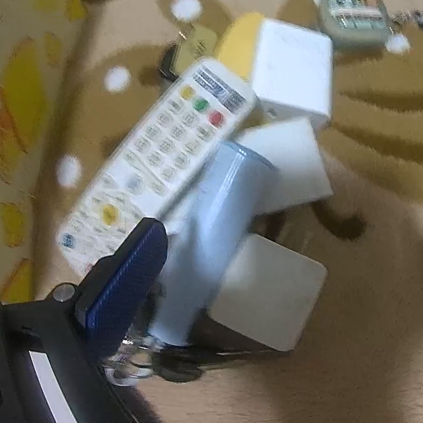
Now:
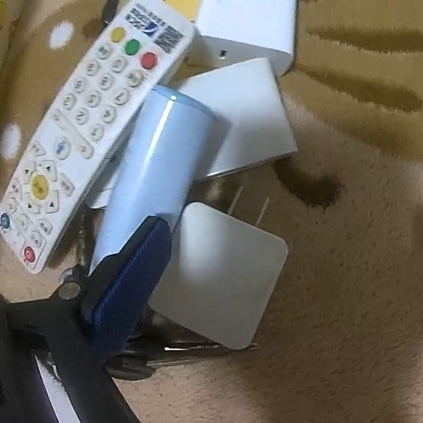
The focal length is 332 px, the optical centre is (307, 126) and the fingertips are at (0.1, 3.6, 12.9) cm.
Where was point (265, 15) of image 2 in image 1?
[307, 81]
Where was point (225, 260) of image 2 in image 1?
[274, 279]
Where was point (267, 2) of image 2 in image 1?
[308, 70]
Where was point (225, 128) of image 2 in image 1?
[276, 175]
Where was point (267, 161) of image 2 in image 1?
[309, 202]
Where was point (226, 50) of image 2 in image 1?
[274, 109]
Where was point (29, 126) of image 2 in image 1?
[90, 160]
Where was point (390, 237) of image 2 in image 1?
[405, 267]
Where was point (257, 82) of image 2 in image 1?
[301, 138]
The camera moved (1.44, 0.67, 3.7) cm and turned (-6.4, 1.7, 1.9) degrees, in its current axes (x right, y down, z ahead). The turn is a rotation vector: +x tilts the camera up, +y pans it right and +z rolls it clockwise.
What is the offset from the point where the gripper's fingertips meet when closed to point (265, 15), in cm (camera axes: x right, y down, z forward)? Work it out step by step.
Same point in image 1: (307, 81)
Lens distortion: too large to triangulate
Depth by eye: about 15.8 cm
Right of the camera: about -2.1 cm
Down from the camera: about -5.5 cm
From the fingertips = (right, down, depth) - fingertips = (-2.1, -5.5, 15.8) - (0.1, 3.6, 12.9) = (-2.2, -9.1, 2.9) cm
Between the fingers? no
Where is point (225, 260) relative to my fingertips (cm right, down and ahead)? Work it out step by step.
Same point in image 1: (274, 279)
Lens distortion: too large to triangulate
Depth by eye: about 11.8 cm
Right of the camera: about -3.2 cm
Down from the camera: about 5.2 cm
From the fingertips = (right, down, depth) - fingertips = (-3.2, 5.2, 11.8) - (0.1, 3.6, 12.9) = (-3.3, 1.6, -1.1) cm
Between the fingers? maybe
